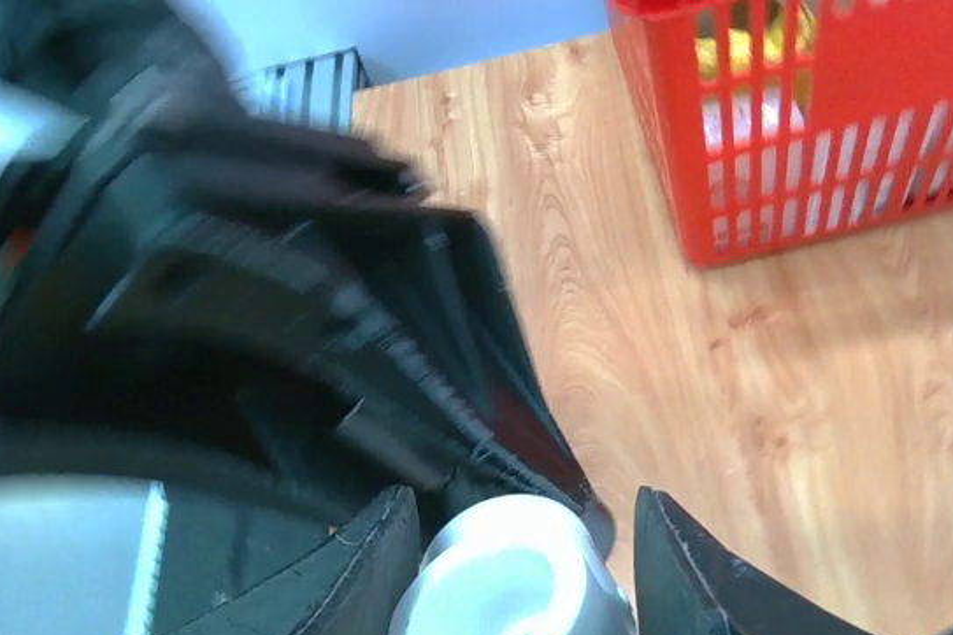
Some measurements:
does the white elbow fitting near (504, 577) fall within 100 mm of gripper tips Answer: Yes
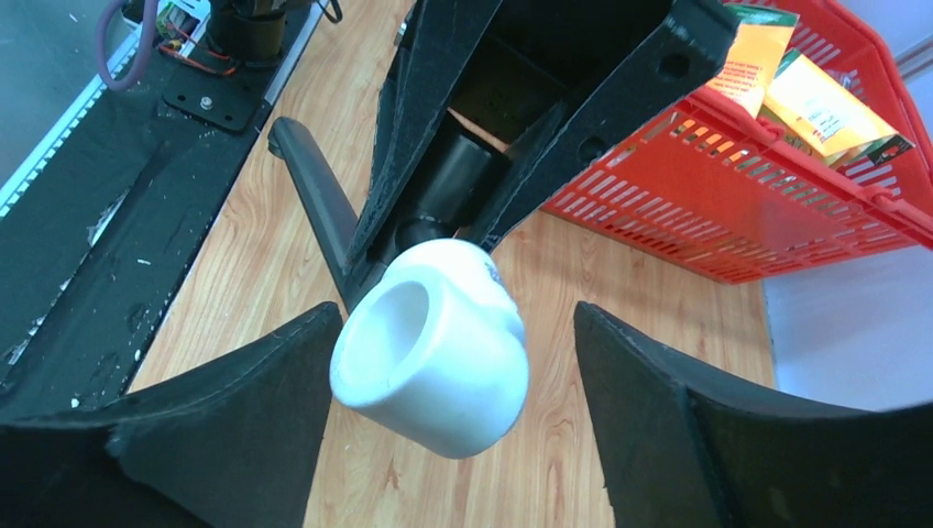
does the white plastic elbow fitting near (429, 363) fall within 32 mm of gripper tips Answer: No
